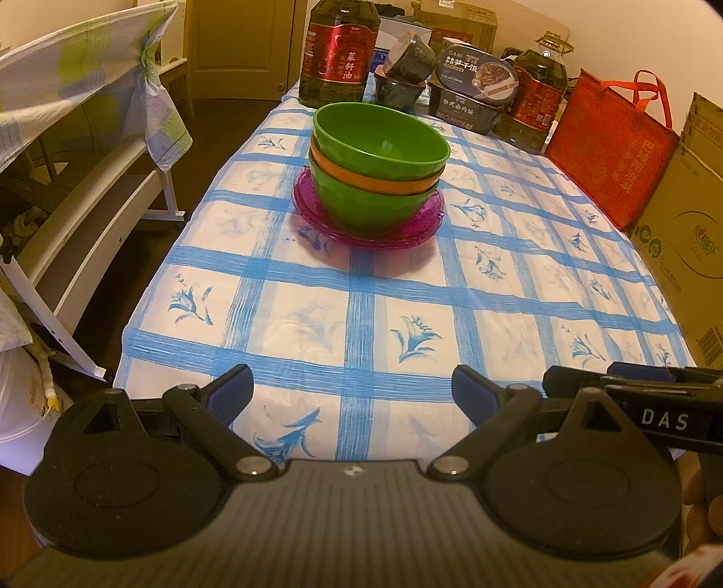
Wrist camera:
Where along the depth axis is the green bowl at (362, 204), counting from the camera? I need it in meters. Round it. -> approx. 0.33 metres
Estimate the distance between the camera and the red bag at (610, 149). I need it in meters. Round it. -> approx. 0.57 metres
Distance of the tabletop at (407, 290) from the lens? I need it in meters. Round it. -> approx. 0.36 metres
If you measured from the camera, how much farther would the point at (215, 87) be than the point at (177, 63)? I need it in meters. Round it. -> approx. 0.59 metres
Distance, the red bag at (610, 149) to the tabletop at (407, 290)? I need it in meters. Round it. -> approx. 0.67 metres
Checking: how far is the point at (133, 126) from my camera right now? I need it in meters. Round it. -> approx. 0.74 metres
